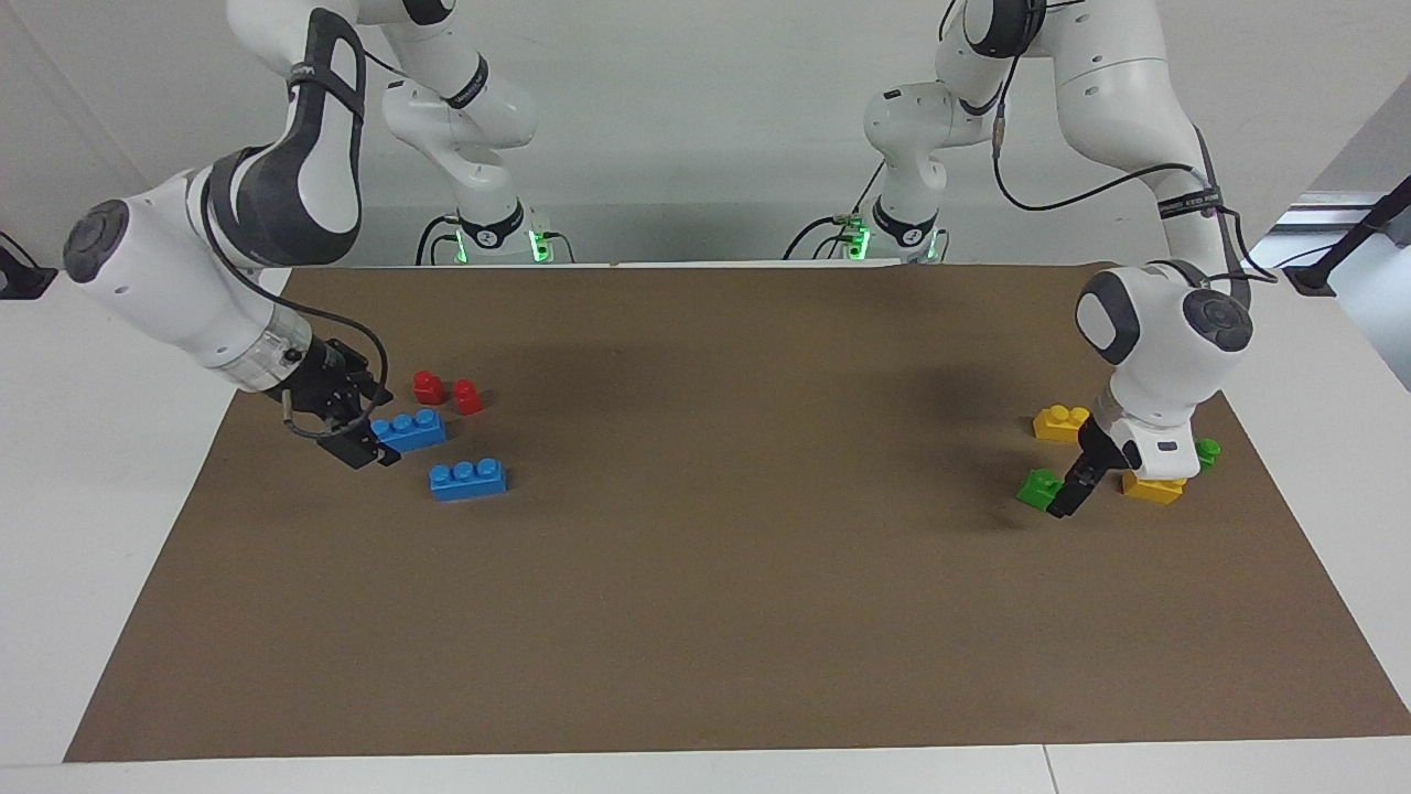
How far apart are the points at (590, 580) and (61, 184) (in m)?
1.904
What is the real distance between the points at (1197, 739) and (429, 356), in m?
1.181
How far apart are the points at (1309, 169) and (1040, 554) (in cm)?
179.9
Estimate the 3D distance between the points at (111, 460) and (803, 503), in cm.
100.7
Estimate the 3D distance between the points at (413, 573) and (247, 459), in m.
0.330
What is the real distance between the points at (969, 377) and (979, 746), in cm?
54.9
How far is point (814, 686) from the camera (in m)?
0.826
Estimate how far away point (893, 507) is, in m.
0.968
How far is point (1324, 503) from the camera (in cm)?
99.1
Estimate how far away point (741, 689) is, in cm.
82.4
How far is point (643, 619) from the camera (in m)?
0.872
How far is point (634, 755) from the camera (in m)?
0.777
